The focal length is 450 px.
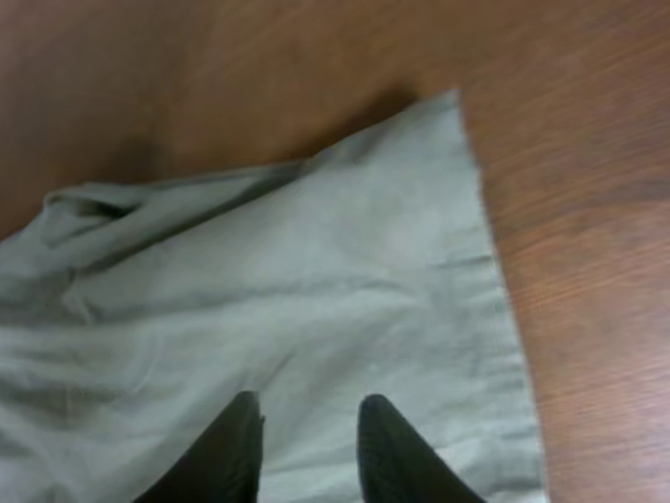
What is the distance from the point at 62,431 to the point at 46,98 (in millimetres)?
254

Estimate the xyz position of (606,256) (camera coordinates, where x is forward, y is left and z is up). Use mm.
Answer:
(228, -132, -2)

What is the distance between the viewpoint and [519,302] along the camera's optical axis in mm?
239

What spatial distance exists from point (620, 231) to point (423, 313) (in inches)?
4.07

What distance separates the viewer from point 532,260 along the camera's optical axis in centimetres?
23.7

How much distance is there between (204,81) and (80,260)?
16.0cm

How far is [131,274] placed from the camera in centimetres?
31.0

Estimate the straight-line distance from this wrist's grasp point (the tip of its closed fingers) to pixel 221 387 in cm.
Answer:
21.2

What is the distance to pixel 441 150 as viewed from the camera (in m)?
0.25

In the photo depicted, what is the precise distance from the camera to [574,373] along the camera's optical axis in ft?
0.76

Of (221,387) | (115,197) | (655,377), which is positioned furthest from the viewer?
(115,197)

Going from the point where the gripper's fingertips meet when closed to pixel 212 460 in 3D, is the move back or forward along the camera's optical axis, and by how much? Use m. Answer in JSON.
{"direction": "back", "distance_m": 0.032}

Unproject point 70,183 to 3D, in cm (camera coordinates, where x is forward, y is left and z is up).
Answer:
(32.6, 19.8, 5.1)

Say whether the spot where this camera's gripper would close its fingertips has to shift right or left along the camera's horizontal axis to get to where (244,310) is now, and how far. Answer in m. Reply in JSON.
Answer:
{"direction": "left", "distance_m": 0.051}

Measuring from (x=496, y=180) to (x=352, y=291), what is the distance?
98 mm

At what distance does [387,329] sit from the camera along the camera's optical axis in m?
0.26

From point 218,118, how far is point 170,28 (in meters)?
0.08

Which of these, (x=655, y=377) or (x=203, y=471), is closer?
(x=203, y=471)

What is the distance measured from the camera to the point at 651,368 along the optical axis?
22.3cm

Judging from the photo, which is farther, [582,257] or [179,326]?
[179,326]

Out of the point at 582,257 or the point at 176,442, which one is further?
the point at 176,442

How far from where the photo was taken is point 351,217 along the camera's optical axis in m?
0.26

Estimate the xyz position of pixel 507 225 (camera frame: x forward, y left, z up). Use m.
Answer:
(0.241, -0.089, 0.013)

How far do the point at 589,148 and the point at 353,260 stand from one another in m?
0.13

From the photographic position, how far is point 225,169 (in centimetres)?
28.9

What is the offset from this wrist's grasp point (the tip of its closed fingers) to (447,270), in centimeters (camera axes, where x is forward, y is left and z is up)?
(15.4, -6.6, 2.4)

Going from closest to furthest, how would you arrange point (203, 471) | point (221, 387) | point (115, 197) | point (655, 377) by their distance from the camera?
point (203, 471) → point (655, 377) → point (221, 387) → point (115, 197)
